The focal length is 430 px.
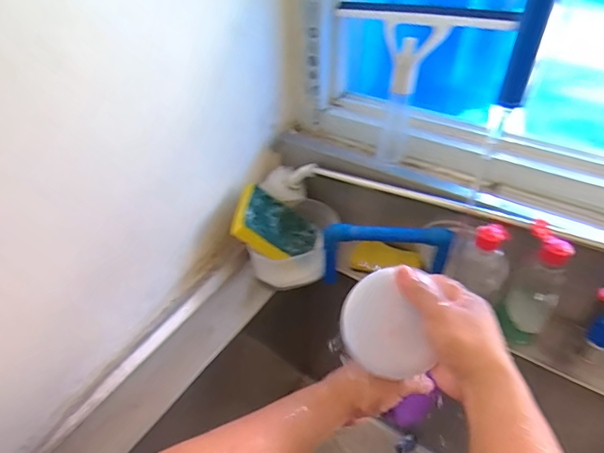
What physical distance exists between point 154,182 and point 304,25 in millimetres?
361

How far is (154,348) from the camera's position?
58.3 cm

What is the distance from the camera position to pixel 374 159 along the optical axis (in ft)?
2.25

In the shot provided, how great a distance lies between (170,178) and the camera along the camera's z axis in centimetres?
55.3

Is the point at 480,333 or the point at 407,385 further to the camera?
the point at 407,385

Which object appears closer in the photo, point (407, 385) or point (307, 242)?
point (407, 385)

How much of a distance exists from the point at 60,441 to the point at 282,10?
658mm

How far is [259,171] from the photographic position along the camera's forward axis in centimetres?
74.1

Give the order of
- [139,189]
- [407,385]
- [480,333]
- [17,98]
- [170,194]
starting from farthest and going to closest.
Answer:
[170,194] → [139,189] → [407,385] → [480,333] → [17,98]

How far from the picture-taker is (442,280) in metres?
0.42

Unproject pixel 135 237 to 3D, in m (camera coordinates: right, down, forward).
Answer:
(-0.207, 0.014, 0.523)

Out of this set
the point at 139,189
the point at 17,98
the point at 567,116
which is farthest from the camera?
the point at 567,116

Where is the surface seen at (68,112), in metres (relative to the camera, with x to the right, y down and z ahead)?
(-0.180, -0.088, 0.320)

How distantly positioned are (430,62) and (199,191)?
0.37m

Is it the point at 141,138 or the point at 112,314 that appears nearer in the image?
the point at 141,138

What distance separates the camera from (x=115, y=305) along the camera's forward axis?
1.759 ft

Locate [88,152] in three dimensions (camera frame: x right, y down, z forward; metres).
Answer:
(-0.195, -0.068, 0.380)

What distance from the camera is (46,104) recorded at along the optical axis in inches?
11.16

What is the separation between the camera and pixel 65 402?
0.51m

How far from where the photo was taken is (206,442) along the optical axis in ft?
1.11

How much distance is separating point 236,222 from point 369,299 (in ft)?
0.88

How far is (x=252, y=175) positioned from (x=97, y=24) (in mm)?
406

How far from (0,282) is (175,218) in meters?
0.23
